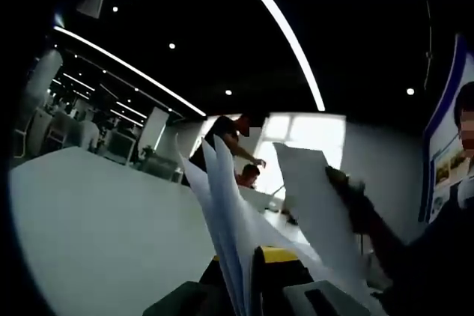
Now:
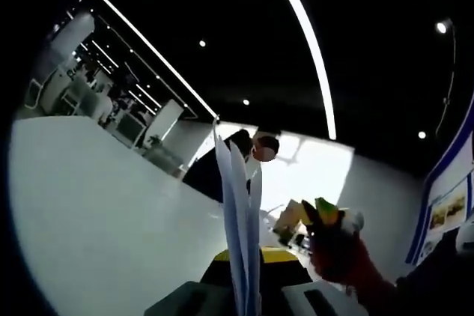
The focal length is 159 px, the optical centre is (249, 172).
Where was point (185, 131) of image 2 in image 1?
[175, 135]
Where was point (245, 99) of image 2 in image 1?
[227, 90]
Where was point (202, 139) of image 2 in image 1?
[194, 138]
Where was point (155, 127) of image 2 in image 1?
[145, 138]
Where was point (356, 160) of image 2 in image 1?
[350, 127]
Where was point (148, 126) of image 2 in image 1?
[138, 139]
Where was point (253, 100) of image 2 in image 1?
[237, 90]
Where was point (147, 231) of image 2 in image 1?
[150, 238]
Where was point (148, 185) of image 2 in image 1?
[146, 195]
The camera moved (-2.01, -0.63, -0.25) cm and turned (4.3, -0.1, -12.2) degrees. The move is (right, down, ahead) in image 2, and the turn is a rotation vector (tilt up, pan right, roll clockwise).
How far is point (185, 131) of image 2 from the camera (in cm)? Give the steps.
Same point in image 1: (175, 135)
Lens distortion: too large to triangulate
Depth by eye ≈ 576.8 cm
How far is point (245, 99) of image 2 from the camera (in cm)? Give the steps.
Same point in image 1: (227, 90)
Lens distortion: too large to triangulate
Depth by eye ≈ 310.4 cm
